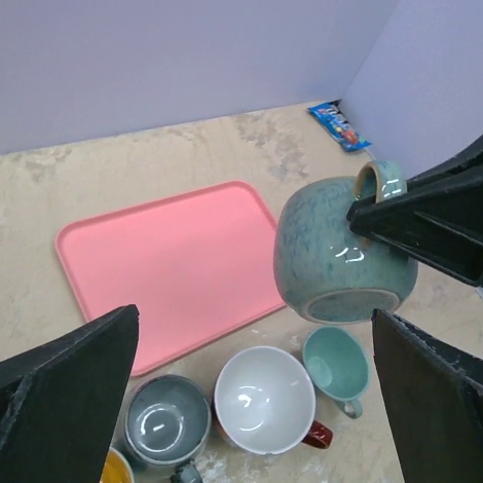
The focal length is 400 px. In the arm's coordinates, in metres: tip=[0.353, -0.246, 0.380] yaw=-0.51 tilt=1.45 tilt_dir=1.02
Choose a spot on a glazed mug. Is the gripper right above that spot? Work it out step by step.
Glazed mug: pixel (334, 274)
Spot straight below the gripper: (160, 450)
Gap right in the picture ≈ 0.068 m
Gap up in the picture ≈ 0.064 m
Picture right, in the arm's axes = (cos(yaw), sin(yaw)) = (cos(-0.51), sin(-0.51)) = (0.873, -0.488)
Picture up, in the arm's axes = (-sin(yaw), cos(yaw)) = (0.488, 0.873)
Move = gap right × picture right + gap up × picture up = 0.068 × (0.873, -0.488) + 0.064 × (0.488, 0.873) = (0.091, 0.023) m
New position = tip + move = (0.353, -0.246) + (0.091, 0.023) = (0.444, -0.223) m
Distance to move = √(0.091² + 0.023²) = 0.094 m
Lined up (within 0.02 m)? 0.094 ≥ 0.02, so no
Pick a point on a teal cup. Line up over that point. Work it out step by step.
Teal cup: pixel (336, 364)
Spot straight below the gripper: (160, 450)
Gap right in the picture ≈ 0.214 m
Gap up in the picture ≈ 0.112 m
Picture right, in the arm's axes = (cos(yaw), sin(yaw)) = (cos(-0.51), sin(-0.51)) = (0.873, -0.488)
Picture up, in the arm's axes = (-sin(yaw), cos(yaw)) = (0.488, 0.873)
Move = gap right × picture right + gap up × picture up = 0.214 × (0.873, -0.488) + 0.112 × (0.488, 0.873) = (0.241, -0.007) m
New position = tip + move = (0.353, -0.246) + (0.241, -0.007) = (0.594, -0.253) m
Distance to move = √(0.241² + (-0.007)²) = 0.241 m
Lined up already (within 0.02 m)? 0.241 ≥ 0.02, so no
